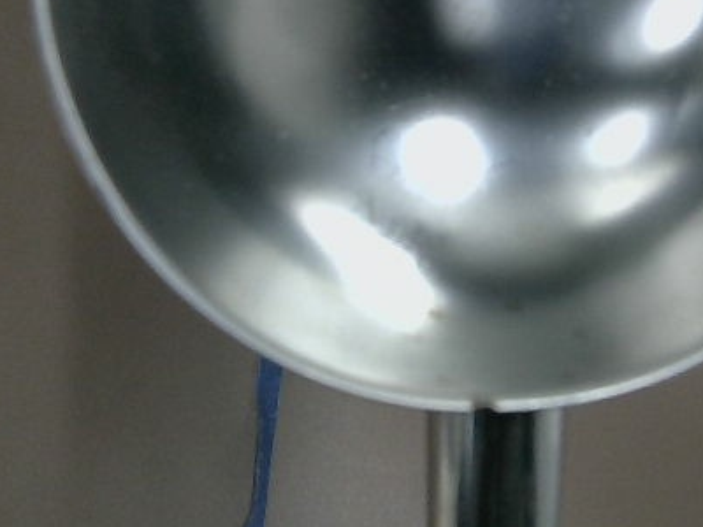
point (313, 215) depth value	118 millimetres
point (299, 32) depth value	121 millimetres
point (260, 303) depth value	110 millimetres
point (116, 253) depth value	310 millimetres
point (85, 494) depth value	342 millimetres
